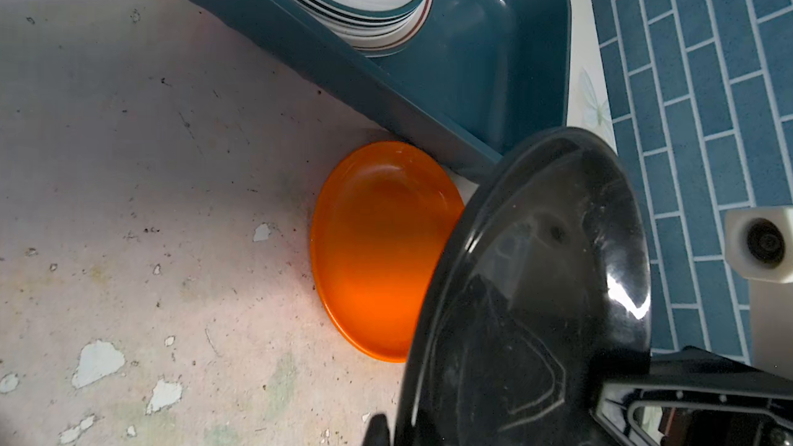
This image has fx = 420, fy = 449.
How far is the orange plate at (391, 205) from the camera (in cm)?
29.3
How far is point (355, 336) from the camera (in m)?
0.276
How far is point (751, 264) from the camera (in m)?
0.181
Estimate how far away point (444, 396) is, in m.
0.103
